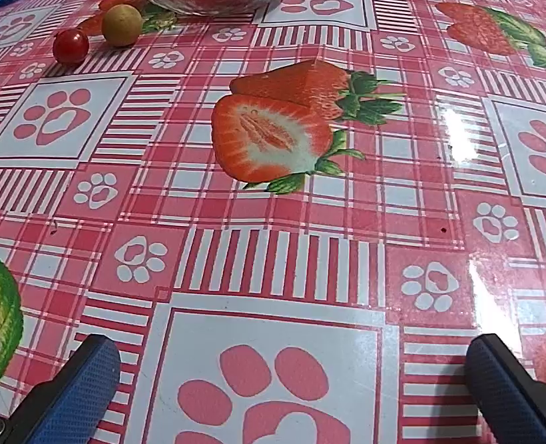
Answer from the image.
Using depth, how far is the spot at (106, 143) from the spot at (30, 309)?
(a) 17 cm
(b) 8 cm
b
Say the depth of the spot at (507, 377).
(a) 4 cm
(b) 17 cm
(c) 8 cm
c
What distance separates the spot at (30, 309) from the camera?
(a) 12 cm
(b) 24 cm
a
